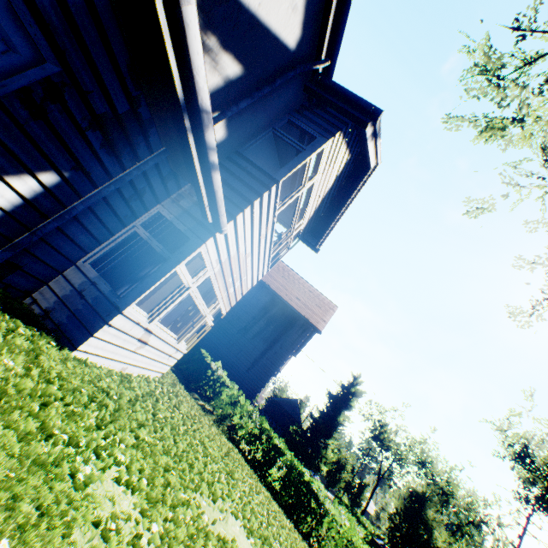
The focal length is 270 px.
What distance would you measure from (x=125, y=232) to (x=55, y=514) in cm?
368

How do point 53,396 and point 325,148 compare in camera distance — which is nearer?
point 53,396

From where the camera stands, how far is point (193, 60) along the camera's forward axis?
81.7 inches

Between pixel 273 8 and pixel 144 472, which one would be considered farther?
pixel 273 8

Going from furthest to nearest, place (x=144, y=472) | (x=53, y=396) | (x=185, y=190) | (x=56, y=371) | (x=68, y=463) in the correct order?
(x=185, y=190), (x=144, y=472), (x=56, y=371), (x=53, y=396), (x=68, y=463)

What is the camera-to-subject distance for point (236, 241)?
18.1 feet

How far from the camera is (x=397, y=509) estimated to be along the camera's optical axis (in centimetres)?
1834

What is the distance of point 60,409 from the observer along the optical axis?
2857 millimetres

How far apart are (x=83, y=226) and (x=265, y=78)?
3.90 metres

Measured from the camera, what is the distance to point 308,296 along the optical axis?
69.2ft

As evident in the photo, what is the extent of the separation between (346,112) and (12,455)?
676 cm

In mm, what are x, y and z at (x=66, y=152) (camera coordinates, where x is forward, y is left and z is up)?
(3156, 2392, 1396)

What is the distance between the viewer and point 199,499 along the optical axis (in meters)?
4.52

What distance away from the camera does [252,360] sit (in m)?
16.3

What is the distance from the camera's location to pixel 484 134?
11.4 m

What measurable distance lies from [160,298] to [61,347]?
5.07 m

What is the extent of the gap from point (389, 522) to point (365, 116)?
25.2 m

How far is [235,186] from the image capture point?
16.9ft

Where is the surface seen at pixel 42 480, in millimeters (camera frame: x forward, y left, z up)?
(2041, 1725, -1540)

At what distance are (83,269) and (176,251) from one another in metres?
1.42

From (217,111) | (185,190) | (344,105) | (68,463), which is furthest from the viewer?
(344,105)

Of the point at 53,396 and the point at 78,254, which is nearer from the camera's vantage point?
the point at 53,396

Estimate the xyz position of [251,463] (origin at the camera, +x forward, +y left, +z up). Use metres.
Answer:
(11.19, 0.93, -7.74)
